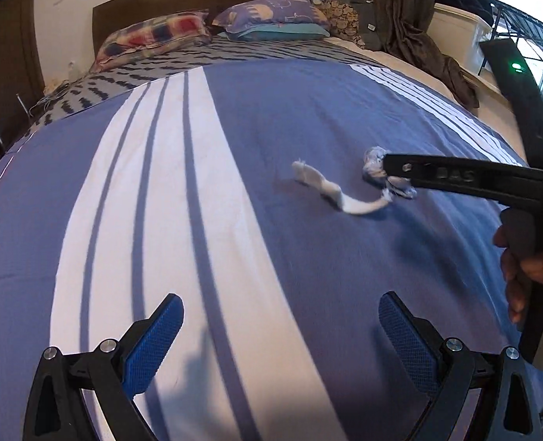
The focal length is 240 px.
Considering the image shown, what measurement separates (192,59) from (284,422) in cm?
95.9

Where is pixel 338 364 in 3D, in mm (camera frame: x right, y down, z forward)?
(38, 83, 117)

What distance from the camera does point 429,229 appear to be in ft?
0.594

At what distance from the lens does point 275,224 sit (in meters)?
0.189

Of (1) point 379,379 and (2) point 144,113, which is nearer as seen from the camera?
(1) point 379,379

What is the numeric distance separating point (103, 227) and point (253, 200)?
147 millimetres

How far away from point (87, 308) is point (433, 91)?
954mm

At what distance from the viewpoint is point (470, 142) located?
0.347 m

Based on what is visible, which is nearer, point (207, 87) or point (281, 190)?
point (281, 190)

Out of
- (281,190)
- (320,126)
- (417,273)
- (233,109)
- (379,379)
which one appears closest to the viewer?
(379,379)

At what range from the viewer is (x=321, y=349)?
0.409ft

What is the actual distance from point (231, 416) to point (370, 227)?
6.65 inches

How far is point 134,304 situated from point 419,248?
22.2cm

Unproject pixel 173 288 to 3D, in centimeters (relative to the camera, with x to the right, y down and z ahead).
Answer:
(-6.8, 4.6, 15.2)

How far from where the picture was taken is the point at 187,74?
51.9 cm

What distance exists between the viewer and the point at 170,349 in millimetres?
123

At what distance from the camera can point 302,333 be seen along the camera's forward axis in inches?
5.21

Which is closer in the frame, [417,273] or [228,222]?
[417,273]

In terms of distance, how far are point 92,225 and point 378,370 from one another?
0.879 ft

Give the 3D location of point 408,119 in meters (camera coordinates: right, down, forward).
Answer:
(0.249, -0.188, 0.363)

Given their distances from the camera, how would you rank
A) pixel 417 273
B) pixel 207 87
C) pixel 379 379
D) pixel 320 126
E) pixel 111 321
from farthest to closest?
pixel 207 87, pixel 320 126, pixel 417 273, pixel 111 321, pixel 379 379

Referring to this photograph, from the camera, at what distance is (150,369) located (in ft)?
0.225

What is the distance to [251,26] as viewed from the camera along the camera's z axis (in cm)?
95.0
